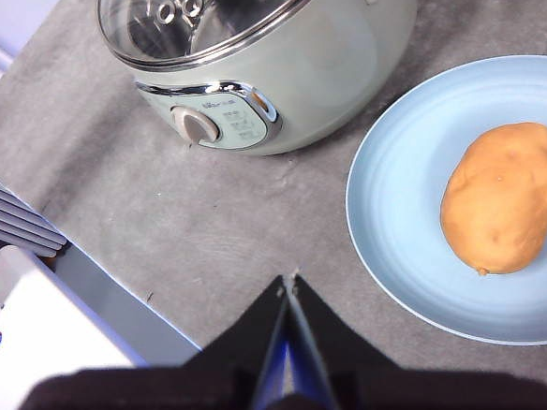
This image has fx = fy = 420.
The point at 346,75 is at a depth of 12 inches.
The camera sees the point at 22,346 at a depth of 17 inches.
The real-world distance between the point at 203,24 and the orange-brown potato @ 503,209 is approximately 12 inches.
The camera depth at the orange-brown potato @ 503,209 is 9 inches.
From where the picture was taken, the light-blue plate @ 403,206 is about 12 inches away.
